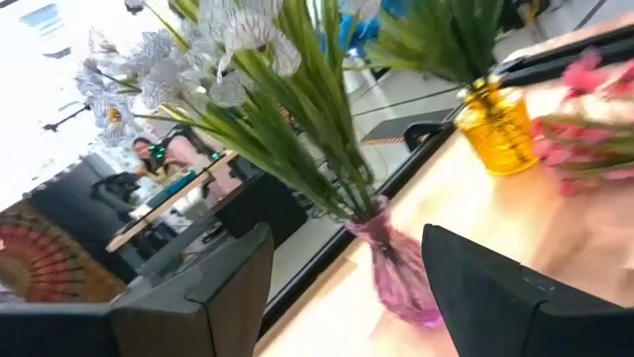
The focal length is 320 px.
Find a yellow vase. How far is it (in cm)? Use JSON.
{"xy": [493, 124], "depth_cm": 33.6}
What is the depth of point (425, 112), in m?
3.39
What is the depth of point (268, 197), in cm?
265.1
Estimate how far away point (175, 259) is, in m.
2.90
